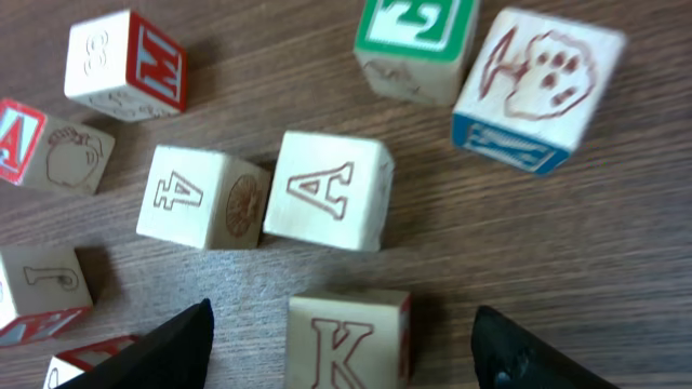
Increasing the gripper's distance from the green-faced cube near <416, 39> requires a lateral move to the left.
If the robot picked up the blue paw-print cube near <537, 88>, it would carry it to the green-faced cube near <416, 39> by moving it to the left in the frame.
